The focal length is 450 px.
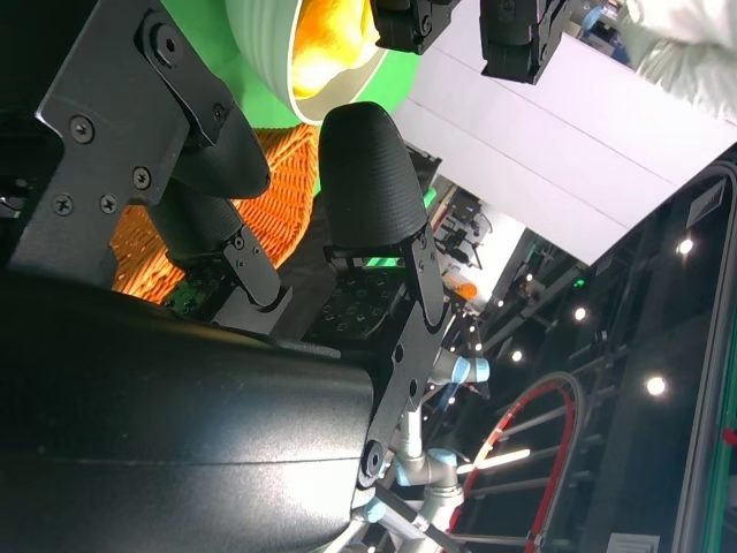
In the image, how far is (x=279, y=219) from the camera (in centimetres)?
53.5

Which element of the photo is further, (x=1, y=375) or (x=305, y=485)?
(x=305, y=485)

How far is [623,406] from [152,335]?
3756mm

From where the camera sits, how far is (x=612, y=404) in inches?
130.70

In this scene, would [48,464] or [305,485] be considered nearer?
[48,464]

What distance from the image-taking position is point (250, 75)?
43.8 cm

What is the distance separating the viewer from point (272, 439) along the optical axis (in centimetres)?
6.9

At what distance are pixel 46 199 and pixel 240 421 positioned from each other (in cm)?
3.9

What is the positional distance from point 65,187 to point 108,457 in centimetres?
3.6

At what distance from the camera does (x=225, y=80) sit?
404 mm

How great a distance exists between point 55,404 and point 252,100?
0.48m

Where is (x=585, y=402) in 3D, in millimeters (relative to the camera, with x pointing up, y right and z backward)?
(-1041, 1725, -3638)

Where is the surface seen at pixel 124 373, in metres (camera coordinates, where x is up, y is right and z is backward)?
(-0.012, -0.030, -0.053)

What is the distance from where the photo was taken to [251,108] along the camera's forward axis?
48.3cm

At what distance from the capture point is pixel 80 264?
0.203 feet

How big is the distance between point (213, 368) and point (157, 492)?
1.6 cm

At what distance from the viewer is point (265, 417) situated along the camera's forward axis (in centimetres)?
6.8

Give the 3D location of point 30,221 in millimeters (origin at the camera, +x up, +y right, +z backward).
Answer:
(7, -44, -56)

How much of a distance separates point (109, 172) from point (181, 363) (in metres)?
0.03

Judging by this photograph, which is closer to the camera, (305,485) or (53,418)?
(53,418)

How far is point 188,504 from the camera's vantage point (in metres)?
0.06
